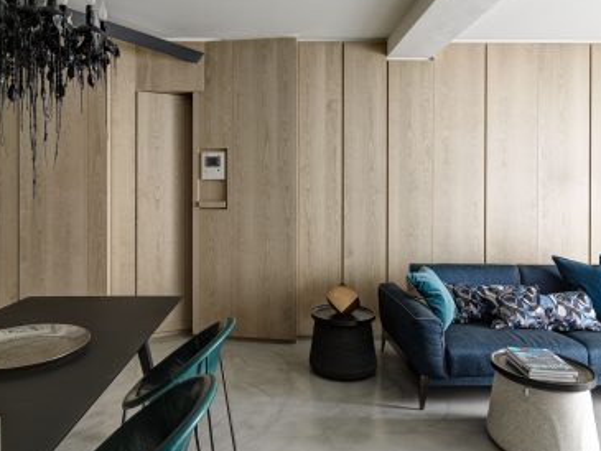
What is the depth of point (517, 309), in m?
2.69
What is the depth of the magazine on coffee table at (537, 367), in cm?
201.6
